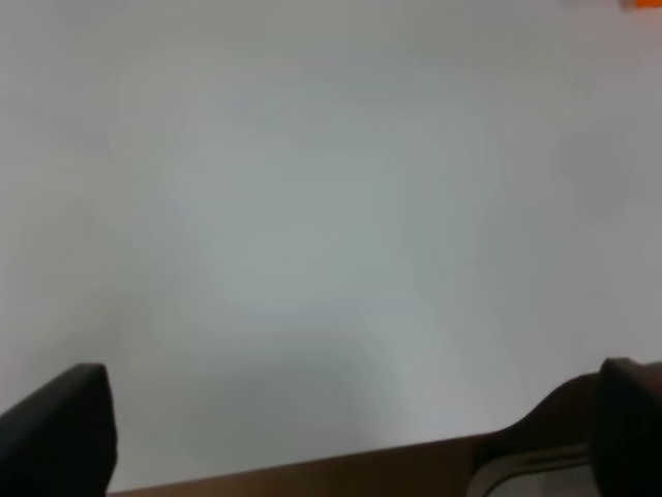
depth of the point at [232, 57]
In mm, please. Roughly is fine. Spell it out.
four hundred six millimetres
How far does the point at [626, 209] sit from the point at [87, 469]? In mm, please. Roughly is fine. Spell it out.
three hundred sixty-four millimetres
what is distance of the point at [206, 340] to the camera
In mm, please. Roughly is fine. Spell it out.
three hundred eighty millimetres
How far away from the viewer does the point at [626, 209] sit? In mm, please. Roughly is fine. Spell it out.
three hundred ninety-three millimetres
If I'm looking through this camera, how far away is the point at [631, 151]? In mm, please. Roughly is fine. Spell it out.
three hundred ninety-nine millimetres
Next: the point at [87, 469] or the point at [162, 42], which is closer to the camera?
the point at [87, 469]
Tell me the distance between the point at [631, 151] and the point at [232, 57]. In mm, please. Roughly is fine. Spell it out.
two hundred sixty millimetres
